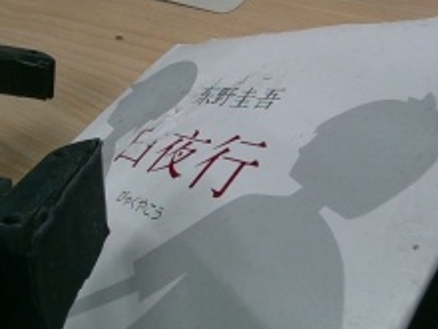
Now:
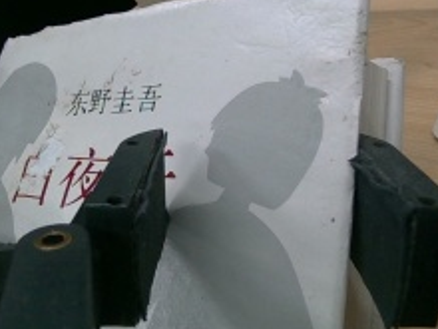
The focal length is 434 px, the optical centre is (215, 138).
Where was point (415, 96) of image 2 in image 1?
out of view
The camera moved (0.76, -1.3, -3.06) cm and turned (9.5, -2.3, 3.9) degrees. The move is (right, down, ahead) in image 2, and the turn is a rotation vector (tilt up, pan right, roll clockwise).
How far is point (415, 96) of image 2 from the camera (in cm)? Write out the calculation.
Same point in image 1: out of view, so can't triangulate
Depth by eye ≈ 24.8 cm
